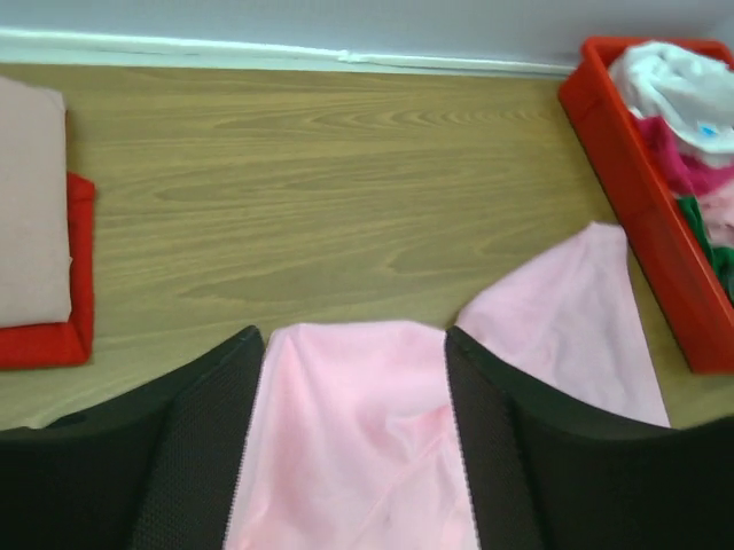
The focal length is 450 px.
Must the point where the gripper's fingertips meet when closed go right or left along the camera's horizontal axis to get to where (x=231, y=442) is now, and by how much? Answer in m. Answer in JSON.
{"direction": "left", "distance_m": 0.030}

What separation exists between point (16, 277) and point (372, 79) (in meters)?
0.392

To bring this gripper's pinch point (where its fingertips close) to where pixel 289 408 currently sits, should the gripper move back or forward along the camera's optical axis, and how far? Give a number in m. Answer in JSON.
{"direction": "forward", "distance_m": 0.212}

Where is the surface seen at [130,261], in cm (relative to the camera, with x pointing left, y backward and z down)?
(19.4, -36.1, -1.5)

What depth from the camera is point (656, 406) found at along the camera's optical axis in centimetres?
48.0

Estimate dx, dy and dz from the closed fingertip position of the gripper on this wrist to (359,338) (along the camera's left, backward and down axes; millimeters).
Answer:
(3, -247, 32)

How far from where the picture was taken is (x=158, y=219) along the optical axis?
0.379m

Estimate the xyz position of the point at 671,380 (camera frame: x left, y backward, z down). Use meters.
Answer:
(-0.340, -0.500, 0.113)

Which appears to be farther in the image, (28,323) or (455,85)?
(455,85)

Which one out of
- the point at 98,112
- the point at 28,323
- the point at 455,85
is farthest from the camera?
the point at 455,85

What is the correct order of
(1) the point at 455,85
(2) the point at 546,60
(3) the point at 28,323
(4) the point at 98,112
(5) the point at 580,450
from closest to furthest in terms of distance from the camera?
(5) the point at 580,450, (3) the point at 28,323, (4) the point at 98,112, (1) the point at 455,85, (2) the point at 546,60

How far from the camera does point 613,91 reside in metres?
0.519

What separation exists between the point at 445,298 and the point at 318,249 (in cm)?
13.3

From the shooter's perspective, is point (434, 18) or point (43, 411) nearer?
point (43, 411)

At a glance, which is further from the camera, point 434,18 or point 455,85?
point 455,85

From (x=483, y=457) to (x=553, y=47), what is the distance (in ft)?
2.134

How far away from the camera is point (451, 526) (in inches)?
14.52

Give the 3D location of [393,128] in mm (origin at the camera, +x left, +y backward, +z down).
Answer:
(-26, -494, -167)

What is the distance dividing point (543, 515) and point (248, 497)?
0.314 meters

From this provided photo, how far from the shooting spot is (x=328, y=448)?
360 mm

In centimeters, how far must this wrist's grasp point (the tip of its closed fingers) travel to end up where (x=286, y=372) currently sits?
23.3

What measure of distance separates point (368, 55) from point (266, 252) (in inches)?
11.05

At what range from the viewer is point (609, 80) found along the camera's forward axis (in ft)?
1.718

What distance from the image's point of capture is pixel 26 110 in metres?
0.339

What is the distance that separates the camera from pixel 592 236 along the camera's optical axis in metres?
0.536

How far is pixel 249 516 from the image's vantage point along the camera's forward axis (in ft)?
1.073

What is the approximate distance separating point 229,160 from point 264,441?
9.93 inches
